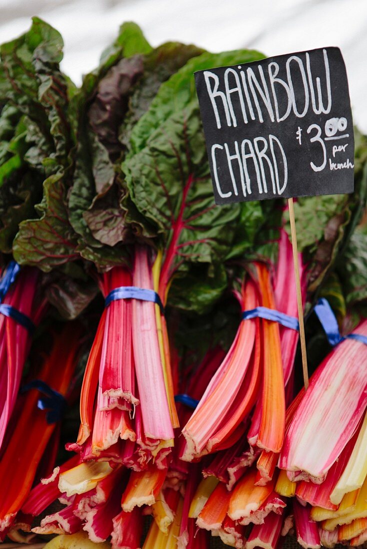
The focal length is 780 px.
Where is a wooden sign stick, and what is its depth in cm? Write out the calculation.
Pixel: (299, 292)
Opposite edges: (289, 198), (306, 388)
Apparent size = √((306 − 289)² + (388 − 198)²) = 191 px
Actual size ≈ 15.5 cm
Distance from the camera = focal length × actual size / apparent size = 780 × 15.5 / 191 = 63.3 cm
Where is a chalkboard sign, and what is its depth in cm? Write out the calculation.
Pixel: (278, 126)
Opposite edges: (207, 142), (350, 111)
Apparent size = √((350 − 207)² + (142 − 111)²) = 146 px
Actual size ≈ 11.6 cm
Distance from the camera = focal length × actual size / apparent size = 780 × 11.6 / 146 = 62.0 cm
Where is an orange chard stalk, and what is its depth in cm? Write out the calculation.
Pixel: (271, 373)
Opposite edges: (264, 264), (276, 452)
Apparent size = √((276 − 264)² + (452 − 264)²) = 188 px
Actual size ≈ 15.3 cm
Distance from the camera = focal length × actual size / apparent size = 780 × 15.3 / 188 = 63.5 cm
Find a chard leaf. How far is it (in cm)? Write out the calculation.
Pixel: (181, 177)
Opposite edges: (177, 72), (186, 307)
Apparent size = √((186 − 177)² + (307 − 72)²) = 235 px
Actual size ≈ 21.5 cm
Distance from the camera = focal length × actual size / apparent size = 780 × 21.5 / 235 = 71.4 cm
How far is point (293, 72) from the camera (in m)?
0.61
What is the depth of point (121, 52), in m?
0.77
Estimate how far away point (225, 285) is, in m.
0.72
